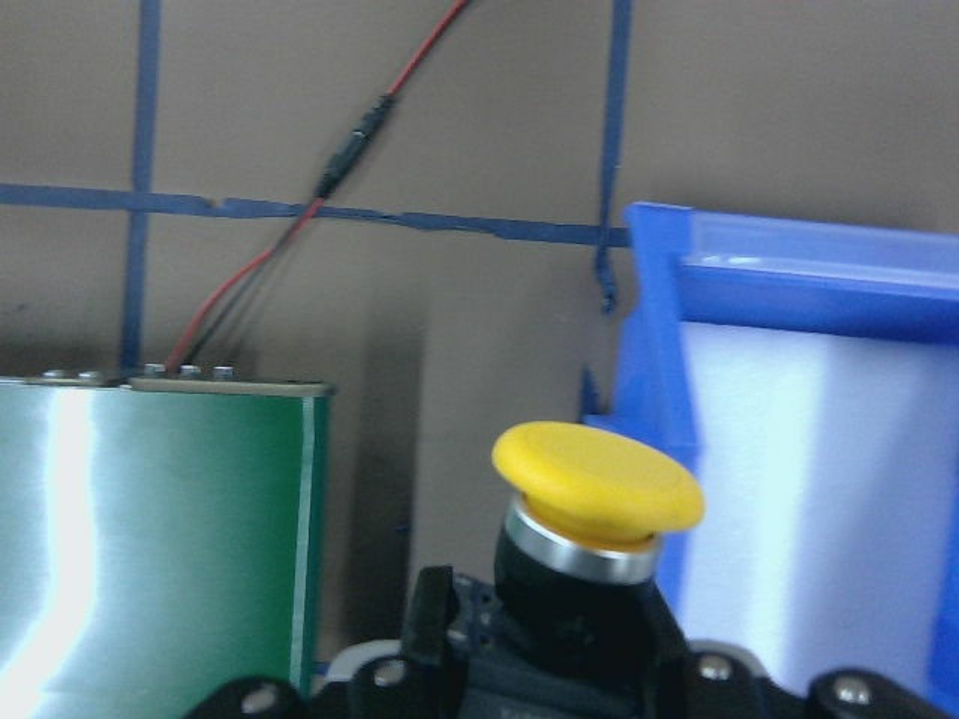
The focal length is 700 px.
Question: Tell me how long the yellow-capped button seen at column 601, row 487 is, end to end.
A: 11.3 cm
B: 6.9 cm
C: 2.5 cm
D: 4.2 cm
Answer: D: 4.2 cm

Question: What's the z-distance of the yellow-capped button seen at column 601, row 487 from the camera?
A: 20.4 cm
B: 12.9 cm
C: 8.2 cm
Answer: B: 12.9 cm

